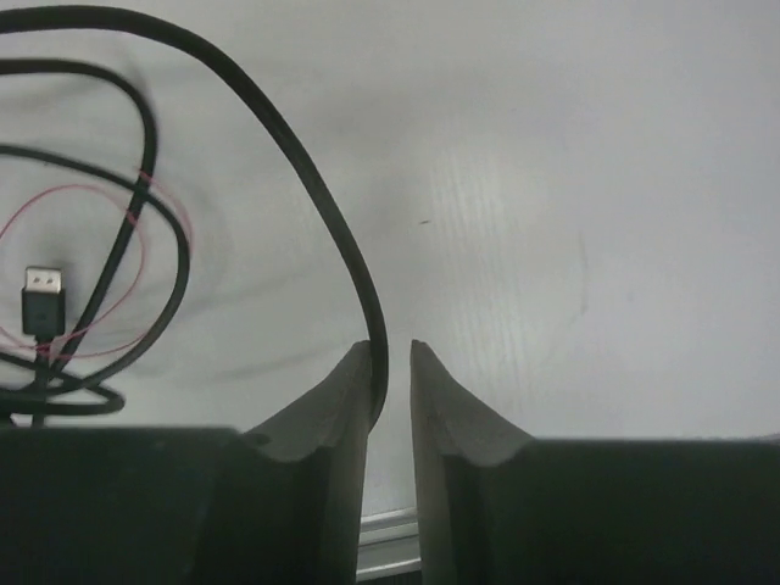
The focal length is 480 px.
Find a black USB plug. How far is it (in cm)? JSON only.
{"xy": [42, 293], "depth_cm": 27.6}
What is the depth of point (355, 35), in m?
0.248
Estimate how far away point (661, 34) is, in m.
0.248
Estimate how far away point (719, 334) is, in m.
0.288
